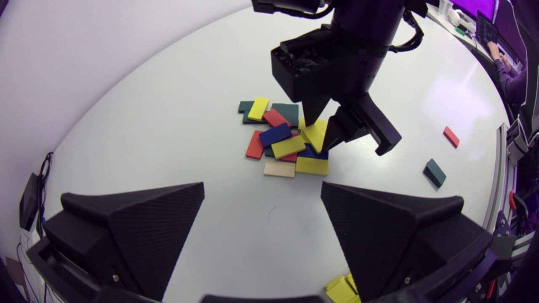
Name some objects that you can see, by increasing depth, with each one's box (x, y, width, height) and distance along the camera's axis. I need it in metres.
1. blue block: [298, 143, 30, 16], 0.248 m
2. blue block: [259, 123, 33, 24], 0.257 m
3. red block: [245, 130, 19, 29], 0.261 m
4. red block: [262, 109, 29, 19], 0.279 m
5. dark green block: [284, 104, 15, 24], 0.282 m
6. dark green block: [272, 104, 14, 15], 0.292 m
7. dark green block: [238, 101, 16, 12], 0.305 m

